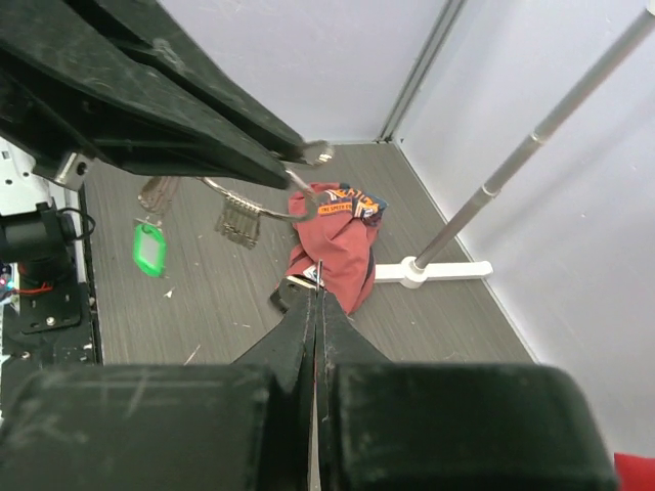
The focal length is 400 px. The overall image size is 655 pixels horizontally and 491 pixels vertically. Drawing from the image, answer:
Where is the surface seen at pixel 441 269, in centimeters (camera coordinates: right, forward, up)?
(23.3, 78.3, -3.8)

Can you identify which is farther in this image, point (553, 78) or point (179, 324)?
point (553, 78)

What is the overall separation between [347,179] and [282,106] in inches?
8.43

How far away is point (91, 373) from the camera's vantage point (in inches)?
1.34

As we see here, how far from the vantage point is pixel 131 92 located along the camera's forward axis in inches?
5.01

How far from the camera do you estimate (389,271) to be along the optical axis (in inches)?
29.32

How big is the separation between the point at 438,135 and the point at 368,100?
187 mm

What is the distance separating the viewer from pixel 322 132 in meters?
0.990

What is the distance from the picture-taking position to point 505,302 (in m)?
0.809

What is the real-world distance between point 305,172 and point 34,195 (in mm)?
517

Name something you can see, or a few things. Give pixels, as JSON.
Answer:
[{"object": "keyring", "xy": [261, 212]}, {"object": "green tag", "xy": [149, 249]}]

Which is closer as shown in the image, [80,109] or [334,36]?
[80,109]

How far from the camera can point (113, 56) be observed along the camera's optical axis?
0.123 metres

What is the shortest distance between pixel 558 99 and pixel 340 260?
1.502 feet

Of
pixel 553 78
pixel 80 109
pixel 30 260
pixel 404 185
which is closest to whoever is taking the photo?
pixel 80 109

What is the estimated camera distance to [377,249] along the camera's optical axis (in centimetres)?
79.7

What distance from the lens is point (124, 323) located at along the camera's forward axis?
57.1 centimetres

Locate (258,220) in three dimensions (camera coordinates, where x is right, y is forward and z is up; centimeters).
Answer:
(-3.9, 24.7, 1.8)
